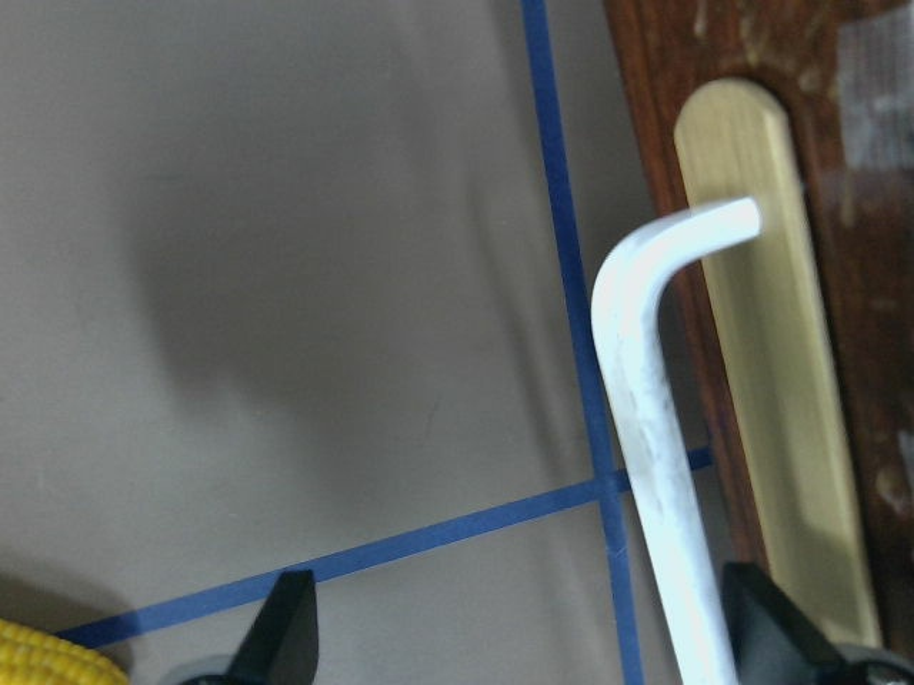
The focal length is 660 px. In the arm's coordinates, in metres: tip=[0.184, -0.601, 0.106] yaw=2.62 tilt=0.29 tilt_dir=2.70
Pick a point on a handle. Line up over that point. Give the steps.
Handle: pixel (650, 414)
Spot straight below the gripper: (412, 462)
Gap right in the image: about 0.018 m
Gap up in the image: about 0.046 m
Image right, in the arm's axes = (cos(yaw), sin(yaw)) = (cos(2.62), sin(2.62)) = (-0.867, 0.498)
Image up, in the arm's axes = (-sin(yaw), cos(yaw)) = (-0.498, -0.867)
Move = gap right * image right + gap up * image up = 0.018 * (-0.867, 0.498) + 0.046 * (-0.498, -0.867) = (-0.039, -0.031) m
Goal = tip + move = (0.184, -0.601) + (-0.039, -0.031) = (0.145, -0.632) m
Distance to move = sqrt((-0.039)^2 + (-0.031)^2) = 0.050 m
Already lined up (within 0.02 m)? 0.050 >= 0.02, so no
